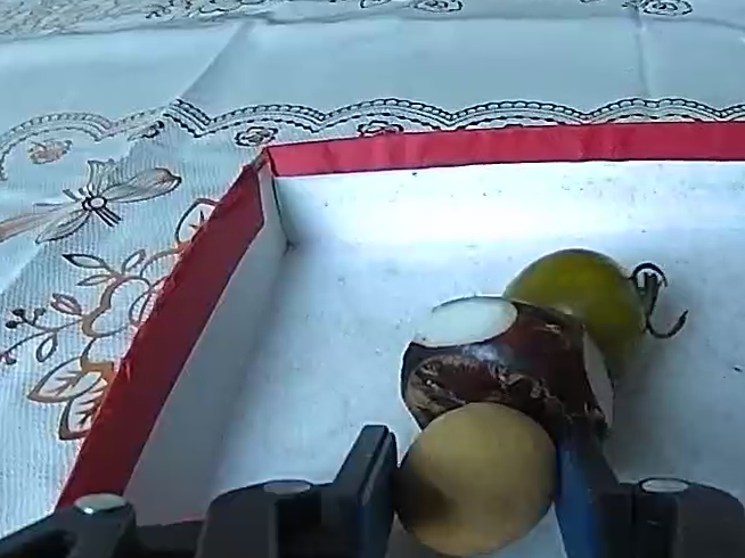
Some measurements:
### How wide do my fingers need to spread to hold the pale round fruit at (480, 474) (m)? Number only.
0.026

### The green fruit at (581, 284) — depth (m)? Number only.
0.196

### What distance separates the pale round fruit at (480, 474) from the camera (m)? Number only.
0.140

### The pale round fruit at (480, 474) is how far from the green fruit at (581, 284) (m)? Number only.
0.068

